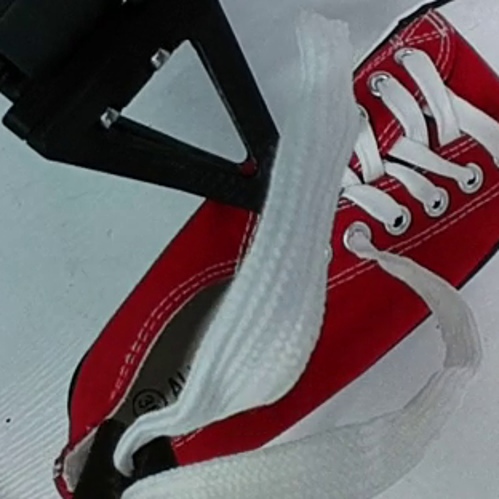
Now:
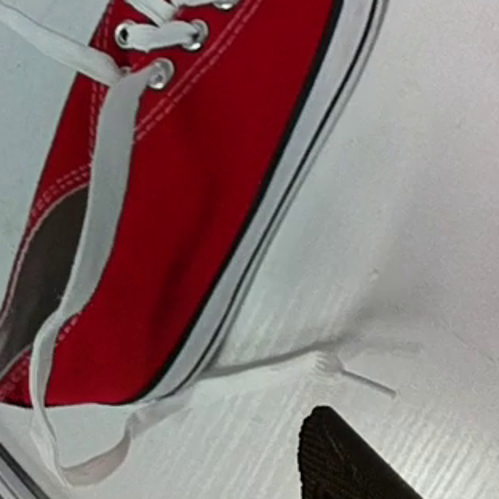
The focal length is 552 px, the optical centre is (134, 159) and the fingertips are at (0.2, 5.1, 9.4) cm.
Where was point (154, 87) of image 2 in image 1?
[350, 248]
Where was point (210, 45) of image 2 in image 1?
[406, 238]
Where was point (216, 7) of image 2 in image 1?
[424, 208]
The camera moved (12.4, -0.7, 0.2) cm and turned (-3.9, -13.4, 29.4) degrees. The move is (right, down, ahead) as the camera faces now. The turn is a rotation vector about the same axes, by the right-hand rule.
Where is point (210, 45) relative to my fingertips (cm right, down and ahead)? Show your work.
Match in image 1: (406, 238)
Lens distortion: too large to triangulate
Depth by eye ≈ 15.6 cm
Right of the camera = (x - centre x) × depth / focal length = (210 - 134) × 15.6 / 552 = 2.1 cm
Down from the camera = (y - centre y) × depth / focal length = (45 - 159) × 15.6 / 552 = -3.2 cm
Offset = (right, down, depth) - fingertips = (2.1, -3.2, 15.6) - (0.2, 5.1, 9.4) = (1.9, -8.3, 6.2) cm
Between the fingers? no
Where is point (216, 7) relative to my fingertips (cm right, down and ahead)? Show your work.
Match in image 1: (424, 208)
Lens distortion: too large to triangulate
Depth by eye ≈ 15.8 cm
Right of the camera ≈ 2.4 cm
Down from the camera ≈ -4.5 cm
Offset = (right, down, depth) - fingertips = (2.4, -4.5, 15.8) - (0.2, 5.1, 9.4) = (2.2, -9.6, 6.4) cm
Between the fingers? no
